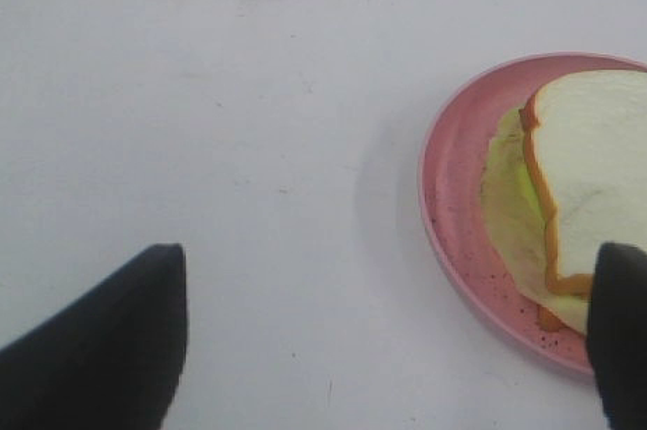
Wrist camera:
The forward distance from the fingertips along the tool axis to the round pink plate at pixel column 454, row 175 is 27.4 centimeters.
By my estimate, the sandwich at pixel column 636, row 190 is 35.8 centimeters from the camera.
Seen from the wrist camera, the sandwich at pixel column 636, row 190 is offset from the fingertips by 13.0 centimeters right.
With respect to the gripper tips, the lateral displacement of the round pink plate at pixel column 454, row 175 is 4.4 centimeters right.
